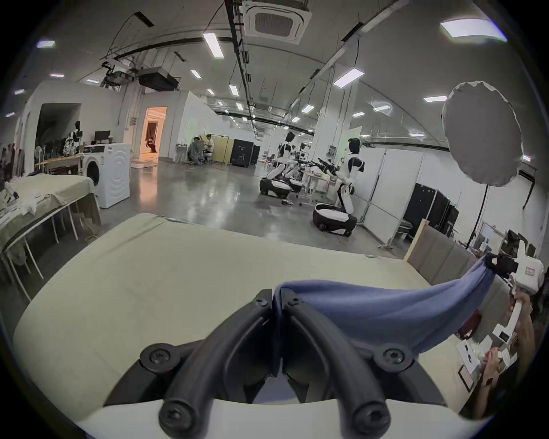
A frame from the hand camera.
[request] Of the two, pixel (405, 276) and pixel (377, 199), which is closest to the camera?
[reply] pixel (405, 276)
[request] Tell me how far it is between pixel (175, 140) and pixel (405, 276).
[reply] 24.0 ft
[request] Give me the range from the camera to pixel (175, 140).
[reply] 16.9 ft
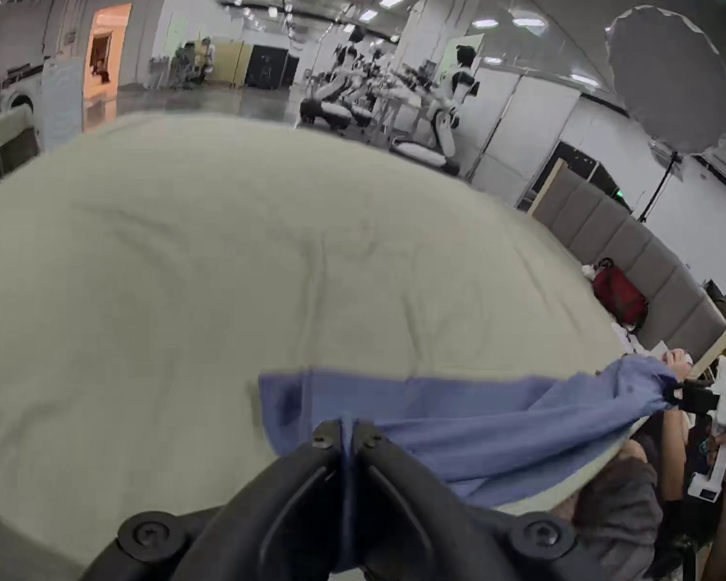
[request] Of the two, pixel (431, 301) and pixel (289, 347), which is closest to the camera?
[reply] pixel (289, 347)
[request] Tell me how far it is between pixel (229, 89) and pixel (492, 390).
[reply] 24.1 ft
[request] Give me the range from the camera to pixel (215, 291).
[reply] 0.7 ft
